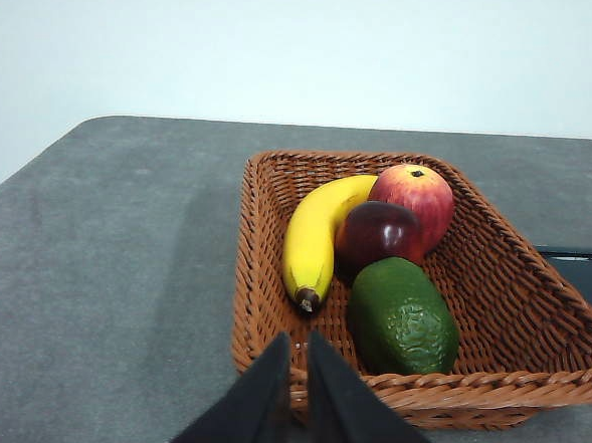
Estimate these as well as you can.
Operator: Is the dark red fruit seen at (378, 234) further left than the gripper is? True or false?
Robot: false
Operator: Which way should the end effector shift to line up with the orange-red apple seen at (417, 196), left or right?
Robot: right
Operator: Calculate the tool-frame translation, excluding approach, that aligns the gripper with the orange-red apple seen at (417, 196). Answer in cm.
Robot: right: 8.9 cm / down: 2.3 cm
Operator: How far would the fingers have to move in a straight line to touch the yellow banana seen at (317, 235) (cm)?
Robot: about 21.0 cm
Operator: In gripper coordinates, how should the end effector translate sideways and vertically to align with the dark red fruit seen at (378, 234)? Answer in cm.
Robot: right: 5.3 cm / down: 3.8 cm
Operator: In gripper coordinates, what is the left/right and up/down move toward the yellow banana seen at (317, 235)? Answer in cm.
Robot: right: 1.2 cm / down: 4.5 cm
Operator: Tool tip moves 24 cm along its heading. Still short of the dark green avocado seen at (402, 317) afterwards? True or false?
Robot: false
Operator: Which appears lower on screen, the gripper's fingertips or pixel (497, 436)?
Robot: pixel (497, 436)
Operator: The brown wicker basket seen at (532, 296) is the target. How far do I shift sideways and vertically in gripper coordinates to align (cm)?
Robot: right: 14.2 cm / down: 6.3 cm
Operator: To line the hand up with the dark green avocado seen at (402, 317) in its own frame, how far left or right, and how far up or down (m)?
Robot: right: 0.054 m / down: 0.056 m
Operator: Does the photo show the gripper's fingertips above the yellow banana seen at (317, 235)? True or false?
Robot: false
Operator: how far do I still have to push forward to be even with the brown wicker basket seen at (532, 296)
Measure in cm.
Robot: about 14.5 cm
